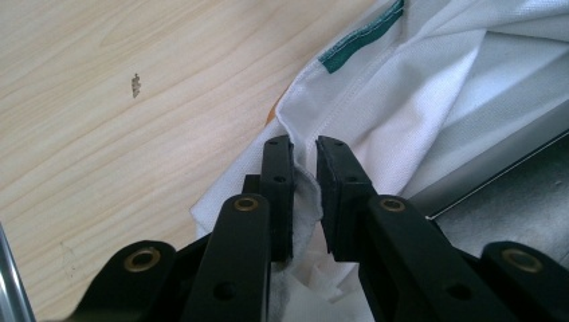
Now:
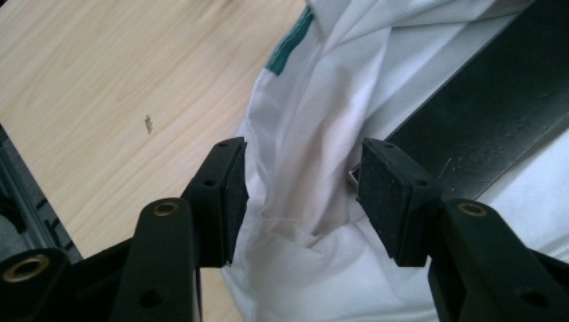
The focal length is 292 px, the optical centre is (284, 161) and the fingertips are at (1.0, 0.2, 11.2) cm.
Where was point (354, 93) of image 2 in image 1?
[427, 102]
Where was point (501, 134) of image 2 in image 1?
out of view
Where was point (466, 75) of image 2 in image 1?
out of view
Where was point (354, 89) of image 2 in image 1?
[426, 97]
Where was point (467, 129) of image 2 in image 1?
out of view
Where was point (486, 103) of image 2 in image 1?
out of view
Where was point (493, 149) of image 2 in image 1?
out of view
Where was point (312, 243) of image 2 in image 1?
[335, 298]
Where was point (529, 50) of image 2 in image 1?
out of view
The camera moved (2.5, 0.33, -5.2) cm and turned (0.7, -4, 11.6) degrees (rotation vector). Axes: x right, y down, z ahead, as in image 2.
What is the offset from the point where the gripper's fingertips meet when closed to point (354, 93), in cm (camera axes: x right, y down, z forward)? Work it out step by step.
Match in image 1: (427, 102)
Lens distortion: small
Without the rotation = (427, 102) rotated by (-0.7, 4, -11.6) degrees = (437, 73)
Shift in x = 437 - 354 = 83 px
Pixels from centre = 437 - 284 = 153 px
Depth = (focal length * move right - pixels from centre * move ahead) / shift = (292 * 2.5 - 153 * (-5.2)) / 83 = (730 - (-795.6)) / 83 = 1525.6 / 83 = 18.4 cm
Right of the camera = (x - centre x) * depth / focal length = (354 - 284) * 18.4 / 292 = 4.4 cm
Down from the camera = (y - centre y) * depth / focal length = (93 - 161) * 18.4 / 292 = -4.3 cm
From the fingertips = (right, down, depth) - fingertips = (4.4, -4.3, 18.4) - (1.0, 0.2, 11.2) = (3.4, -4.5, 7.2) cm
If I closed now, would that point be between the fingertips? no
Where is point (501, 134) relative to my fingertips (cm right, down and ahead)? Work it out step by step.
Match in image 1: out of view, so can't triangulate
Estimated depth ≈ 13.5 cm
Right of the camera = (x - centre x) * depth / focal length = (501 - 284) * 13.5 / 292 = 10.0 cm
Down from the camera = (y - centre y) * depth / focal length = (134 - 161) * 13.5 / 292 = -1.2 cm
From the fingertips = (right, down, depth) - fingertips = (10.0, -1.2, 13.5) - (1.0, 0.2, 11.2) = (9.0, -1.4, 2.3) cm
If I closed now, would that point be between the fingertips? no
